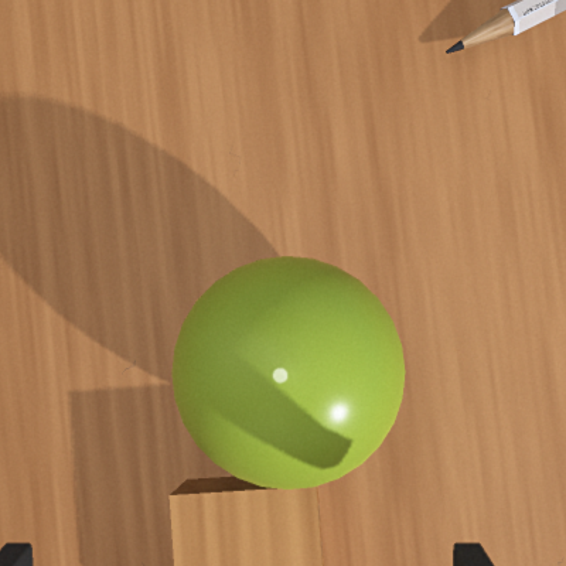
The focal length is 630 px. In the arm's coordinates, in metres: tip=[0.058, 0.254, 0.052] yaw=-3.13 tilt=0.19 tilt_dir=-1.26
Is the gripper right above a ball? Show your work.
Ball: at (287, 372)
Going straight down, the gripper lands at: (262, 509)
Gap right in the image ≈ 0.010 m
Gap up in the image ≈ 0.043 m
Image right, in the arm's axes = (cos(yaw), sin(yaw)) = (cos(-3.13), sin(-3.13)) = (-1.000, -0.012)
Image up, in the arm's axes = (-sin(yaw), cos(yaw)) = (0.012, -1.000)
Move = gap right × image right + gap up × image up = 0.010 × (-1.000, -0.012) + 0.043 × (0.012, -1.000) = (-0.009, -0.043) m
Target = tip + move = (0.058, 0.254) + (-0.009, -0.043) = (0.049, 0.211) m
Distance to move = √((-0.009)² + (-0.043)²) = 0.044 m
Lined up (within 0.02 m)? 0.044 ≥ 0.02, so no
